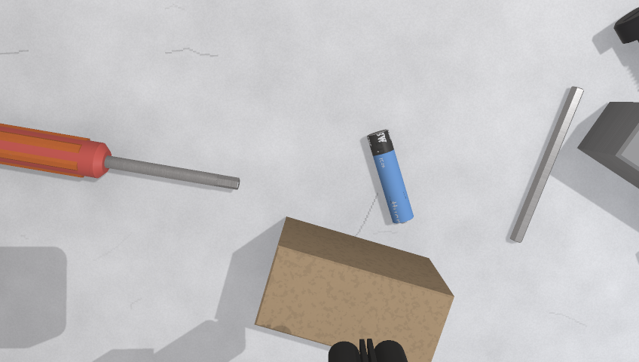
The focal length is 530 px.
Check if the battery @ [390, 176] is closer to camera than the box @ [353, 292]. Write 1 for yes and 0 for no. 0
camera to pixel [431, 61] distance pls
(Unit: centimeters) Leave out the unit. 25.0
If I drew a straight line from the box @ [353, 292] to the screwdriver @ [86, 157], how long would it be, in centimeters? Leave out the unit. 13.4
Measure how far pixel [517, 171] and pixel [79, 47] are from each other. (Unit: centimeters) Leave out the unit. 21.6
